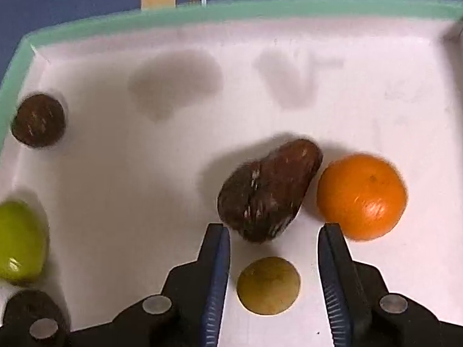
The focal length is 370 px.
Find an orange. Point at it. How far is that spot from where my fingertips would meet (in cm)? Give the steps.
Where the fingertips would meet: pixel (273, 240), depth ≈ 12.9 cm
Orange: pixel (362, 196), depth ≈ 14.3 cm
Forward = object depth - fingertip depth = 14.3 - 12.9 = 1.4 cm
Right of the fingertips ≈ 3.5 cm
Down from the fingertips ≈ -1.4 cm
Total distance = √(forward² + right² + down²) = √(1.4² + 3.5² + (-1.4)²) = 4.0 cm
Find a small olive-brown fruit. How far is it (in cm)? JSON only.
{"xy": [268, 285], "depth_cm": 14.4}
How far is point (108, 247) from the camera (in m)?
0.18
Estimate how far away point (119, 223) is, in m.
0.18
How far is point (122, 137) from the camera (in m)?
0.20
